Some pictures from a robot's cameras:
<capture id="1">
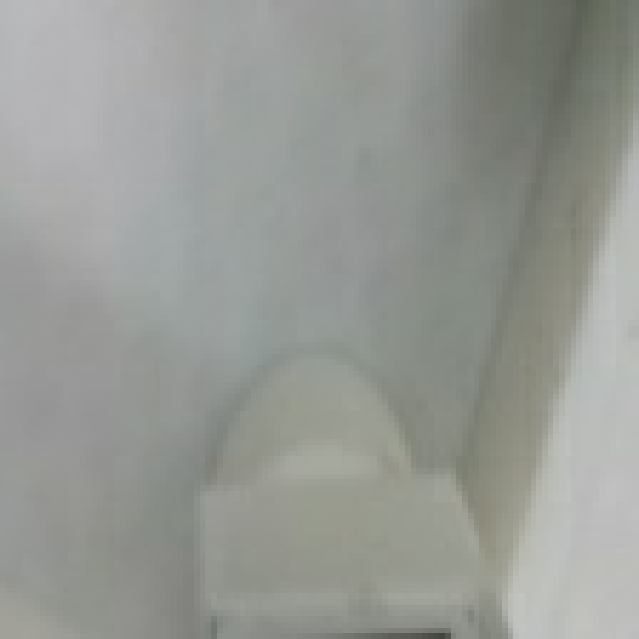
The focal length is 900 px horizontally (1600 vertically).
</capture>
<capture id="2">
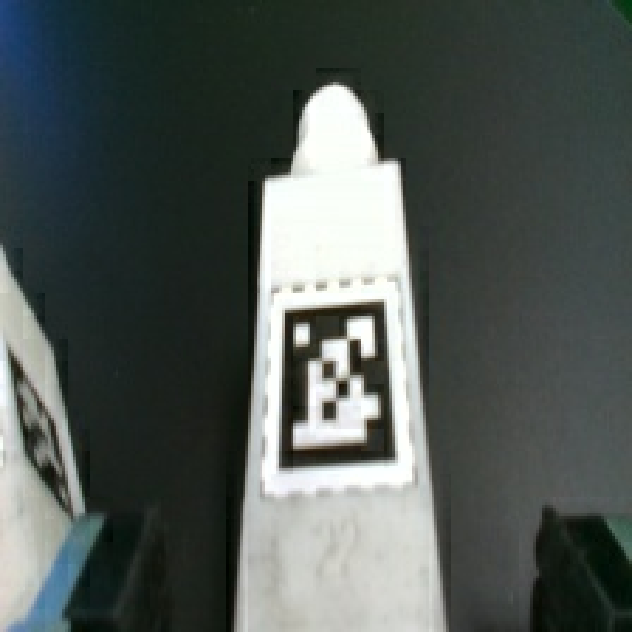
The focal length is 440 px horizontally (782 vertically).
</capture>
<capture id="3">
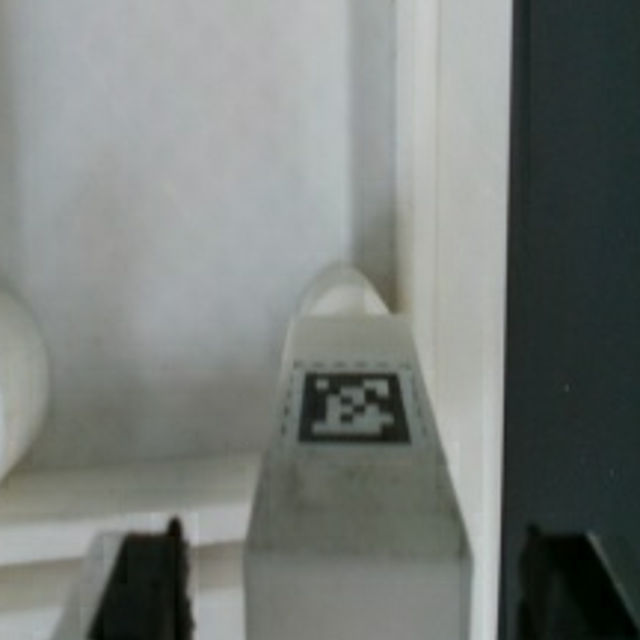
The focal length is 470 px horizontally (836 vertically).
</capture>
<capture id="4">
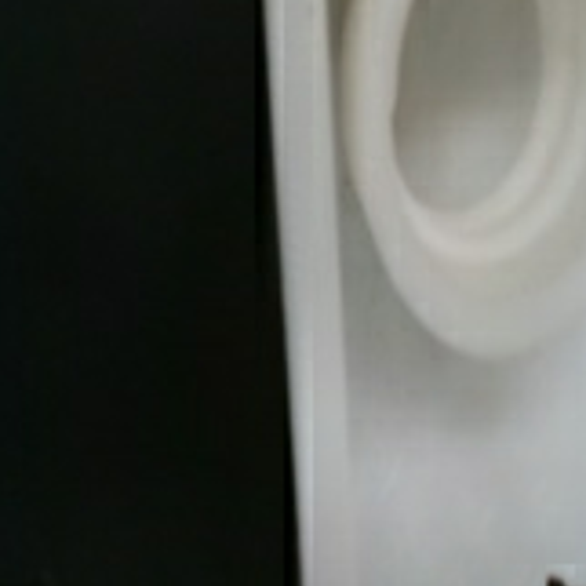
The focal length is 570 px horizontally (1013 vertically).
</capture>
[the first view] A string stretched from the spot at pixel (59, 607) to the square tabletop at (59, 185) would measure 0.036 m.
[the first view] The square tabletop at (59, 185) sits 0.130 m from the camera.
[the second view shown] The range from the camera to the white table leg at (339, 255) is 0.092 m.
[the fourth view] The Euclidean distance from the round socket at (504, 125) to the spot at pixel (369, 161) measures 0.032 m.
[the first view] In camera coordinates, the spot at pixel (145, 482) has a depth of 0.136 m.
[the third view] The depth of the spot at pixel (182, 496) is 0.149 m.
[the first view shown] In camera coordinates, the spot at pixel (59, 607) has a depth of 0.137 m.
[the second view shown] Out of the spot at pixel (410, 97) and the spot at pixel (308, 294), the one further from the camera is the spot at pixel (410, 97).
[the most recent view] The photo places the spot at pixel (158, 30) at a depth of 0.088 m.
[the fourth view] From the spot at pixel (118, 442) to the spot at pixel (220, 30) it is 0.042 m.
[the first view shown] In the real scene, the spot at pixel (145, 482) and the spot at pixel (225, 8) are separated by 0.041 m, point to point.
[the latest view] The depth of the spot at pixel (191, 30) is 0.088 m.
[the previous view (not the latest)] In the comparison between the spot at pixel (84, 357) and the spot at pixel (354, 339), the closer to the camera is the spot at pixel (354, 339).
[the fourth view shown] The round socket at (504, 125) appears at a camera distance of 0.087 m.
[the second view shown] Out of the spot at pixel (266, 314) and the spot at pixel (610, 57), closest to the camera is the spot at pixel (266, 314).
